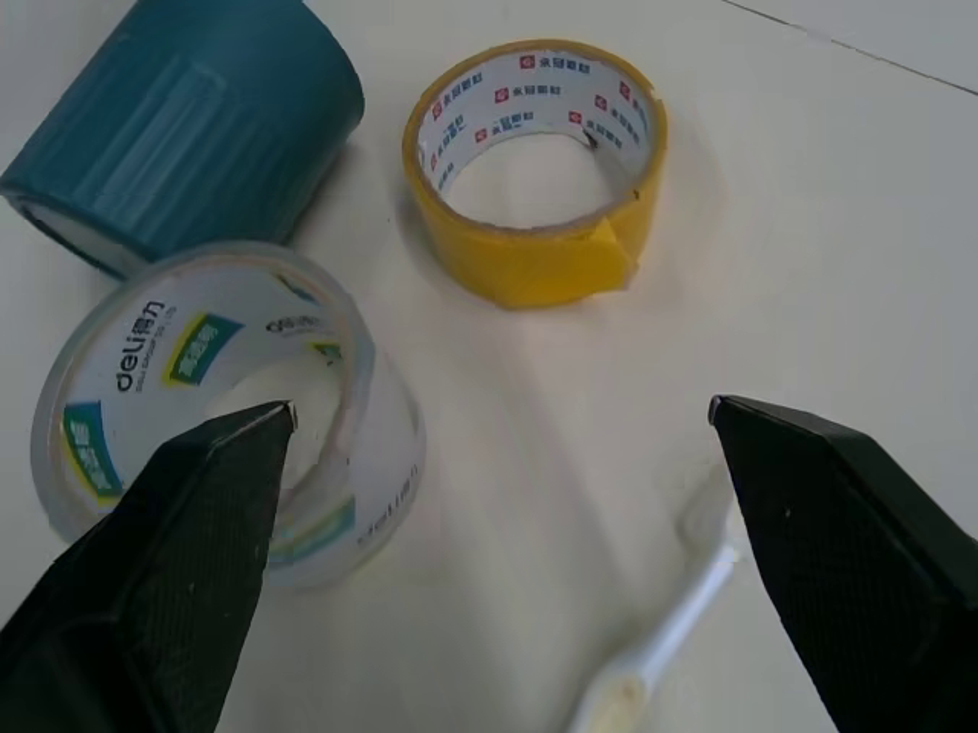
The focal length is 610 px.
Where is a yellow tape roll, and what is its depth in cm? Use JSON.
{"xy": [524, 87], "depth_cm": 20.9}
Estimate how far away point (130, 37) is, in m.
0.169
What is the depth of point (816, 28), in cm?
24.2
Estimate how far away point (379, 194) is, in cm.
23.1
